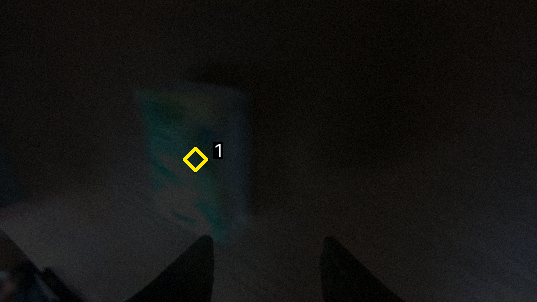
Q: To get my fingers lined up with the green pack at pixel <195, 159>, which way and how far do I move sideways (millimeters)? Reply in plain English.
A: Measured left/right from the fingertips, the green pack at pixel <195, 159> sits 33 millimetres left.
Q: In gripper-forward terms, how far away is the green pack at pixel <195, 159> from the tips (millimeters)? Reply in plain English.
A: Along the gripper's pointing direction, the green pack at pixel <195, 159> lies ahead of the fingertips by 40 millimetres.
